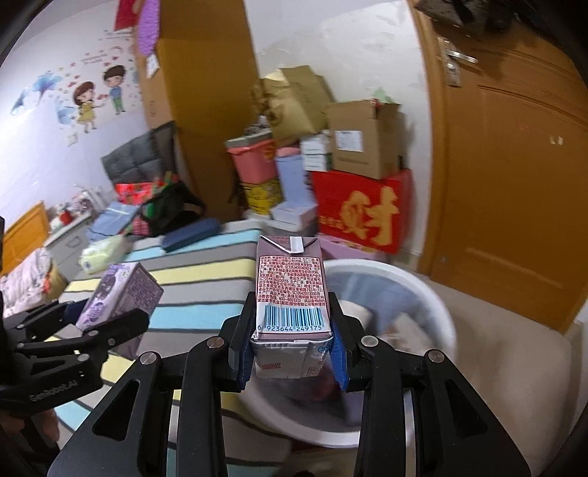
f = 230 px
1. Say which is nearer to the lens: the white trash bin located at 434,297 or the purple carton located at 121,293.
the purple carton
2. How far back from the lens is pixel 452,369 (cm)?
5.2 cm
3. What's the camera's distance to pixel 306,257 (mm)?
118 mm
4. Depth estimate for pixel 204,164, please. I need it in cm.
103.5 cm
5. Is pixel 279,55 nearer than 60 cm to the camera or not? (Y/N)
N
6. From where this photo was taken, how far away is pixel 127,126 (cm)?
122.3 cm
